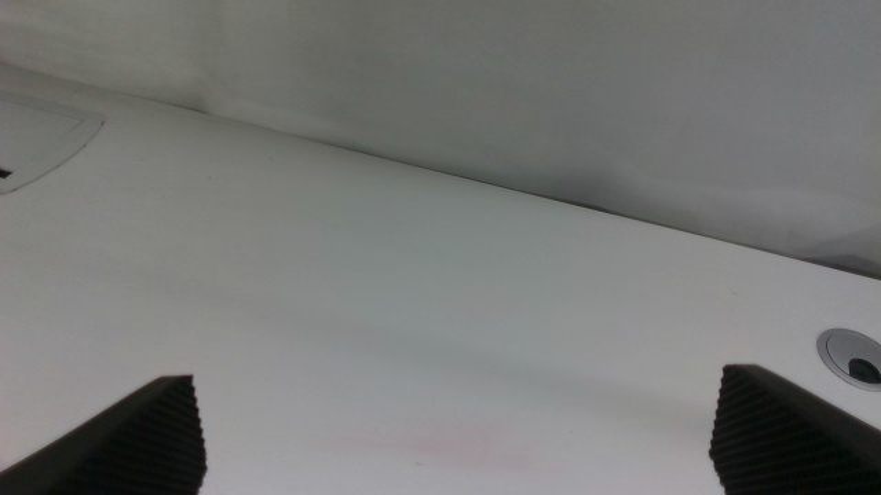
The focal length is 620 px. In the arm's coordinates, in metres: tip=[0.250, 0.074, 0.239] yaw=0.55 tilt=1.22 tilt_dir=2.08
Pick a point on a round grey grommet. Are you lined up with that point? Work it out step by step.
Round grey grommet: at (848, 351)
Going straight down, the gripper lands: below the image
Error right in the image ≈ 0.312 m
Error up in the image ≈ 0.229 m
Image right, in the arm's axes = (cos(yaw), sin(yaw)) = (cos(0.55), sin(0.55)) = (0.853, 0.523)
Image up, in the arm's axes = (-sin(yaw), cos(yaw)) = (-0.523, 0.853)
Move = error right × image right + error up × image up = 0.312 × (0.853, 0.523) + 0.229 × (-0.523, 0.853) = (0.146, 0.359) m
New position = tip + move = (0.250, 0.074) + (0.146, 0.359) = (0.396, 0.433) m
Length of the move = √(0.146² + 0.359²) = 0.388 m
Lined up (within 0.02 m)? 0.388 ≥ 0.02, so no
